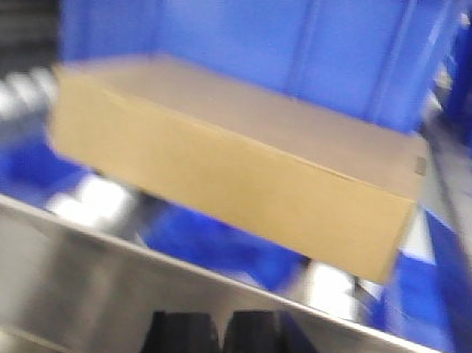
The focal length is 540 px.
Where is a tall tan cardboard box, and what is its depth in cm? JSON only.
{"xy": [314, 179], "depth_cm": 31.7}
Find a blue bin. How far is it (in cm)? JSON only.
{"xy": [348, 35], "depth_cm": 44.8}
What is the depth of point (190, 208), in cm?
37.7
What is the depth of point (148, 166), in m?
0.36
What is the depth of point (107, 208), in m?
0.35
